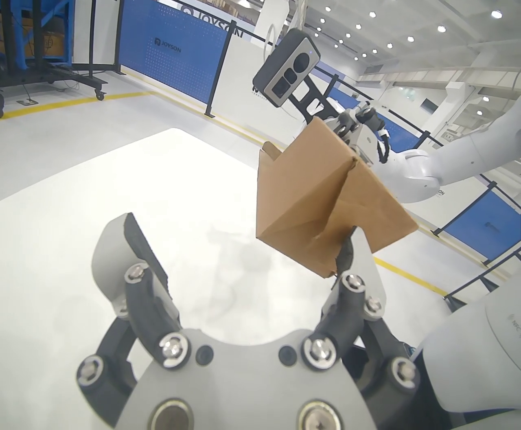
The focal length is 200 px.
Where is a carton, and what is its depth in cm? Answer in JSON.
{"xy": [325, 196], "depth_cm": 11.7}
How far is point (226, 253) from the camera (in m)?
0.381
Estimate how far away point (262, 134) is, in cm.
301.9
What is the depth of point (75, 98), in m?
1.772
